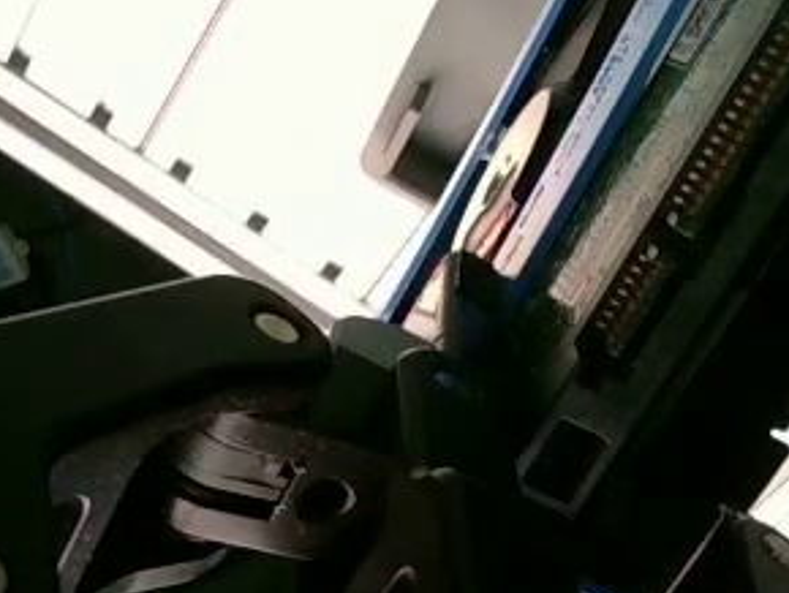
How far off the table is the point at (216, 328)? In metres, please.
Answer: 0.368
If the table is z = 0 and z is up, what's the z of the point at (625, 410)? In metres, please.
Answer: 0.352
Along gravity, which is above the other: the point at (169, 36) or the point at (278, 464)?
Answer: point at (278, 464)
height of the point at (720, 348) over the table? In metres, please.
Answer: 0.350
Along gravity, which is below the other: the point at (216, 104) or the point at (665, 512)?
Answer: point at (216, 104)
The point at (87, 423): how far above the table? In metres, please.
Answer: 0.389
